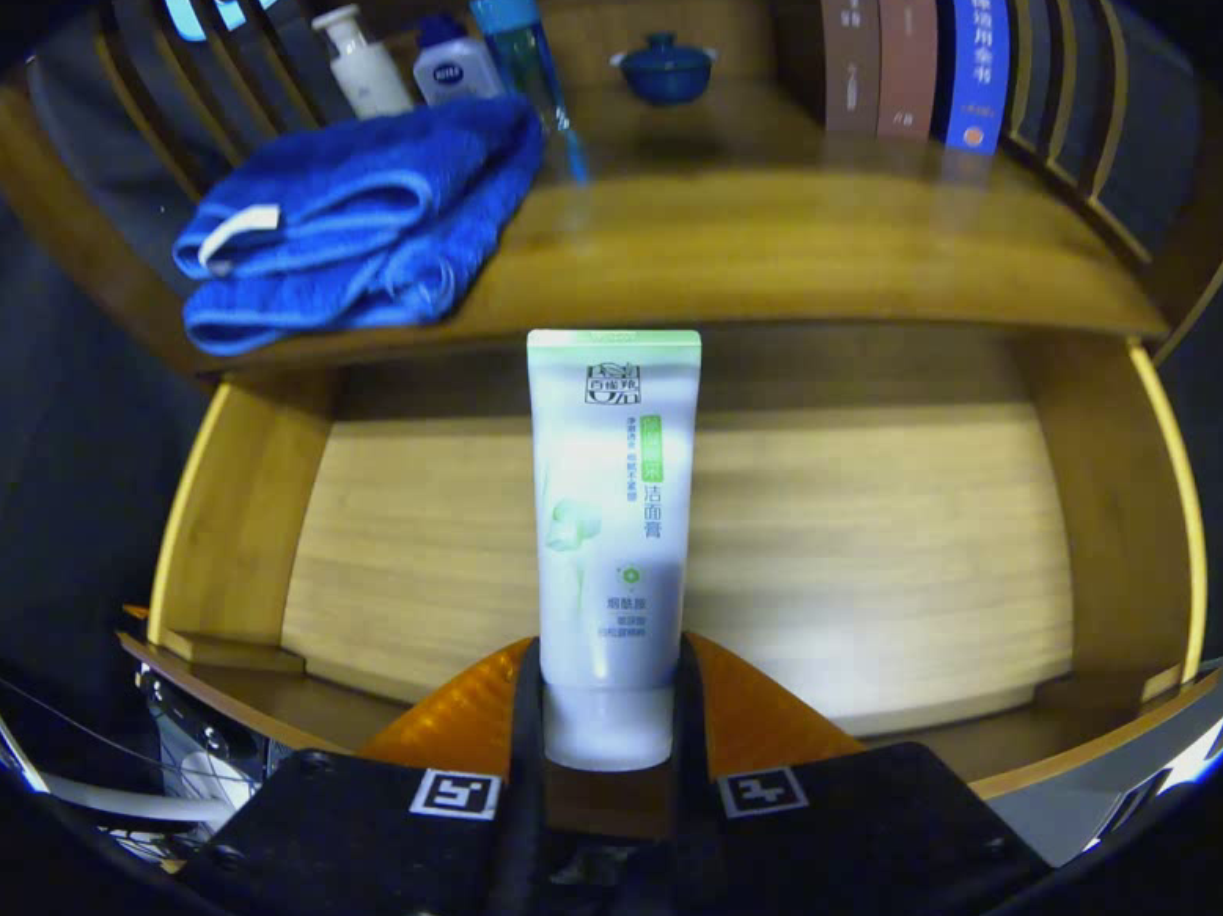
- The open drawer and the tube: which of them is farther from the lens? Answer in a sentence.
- Out of the open drawer and the tube, the one further from the camera is the open drawer.
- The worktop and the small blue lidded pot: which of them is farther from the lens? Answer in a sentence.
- Out of the worktop and the small blue lidded pot, the one further from the camera is the small blue lidded pot.
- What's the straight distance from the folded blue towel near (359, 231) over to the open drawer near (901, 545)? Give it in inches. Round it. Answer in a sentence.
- Measured in 3D, the distance from the folded blue towel to the open drawer is 12 inches.
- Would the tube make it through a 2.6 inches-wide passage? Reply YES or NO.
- YES
